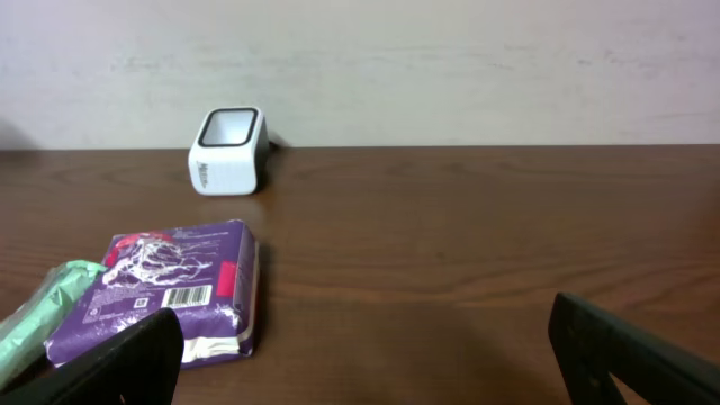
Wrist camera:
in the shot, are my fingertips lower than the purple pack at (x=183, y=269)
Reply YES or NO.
YES

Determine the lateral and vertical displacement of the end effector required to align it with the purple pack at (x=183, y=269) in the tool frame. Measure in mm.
left: 134 / down: 93

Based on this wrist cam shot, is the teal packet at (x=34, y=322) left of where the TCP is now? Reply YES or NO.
YES

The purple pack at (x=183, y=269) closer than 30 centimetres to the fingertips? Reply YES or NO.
YES

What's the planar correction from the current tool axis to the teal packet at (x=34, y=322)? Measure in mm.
left: 247 / down: 127

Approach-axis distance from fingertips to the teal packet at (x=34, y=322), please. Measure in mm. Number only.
139

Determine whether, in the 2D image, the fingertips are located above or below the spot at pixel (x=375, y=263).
below

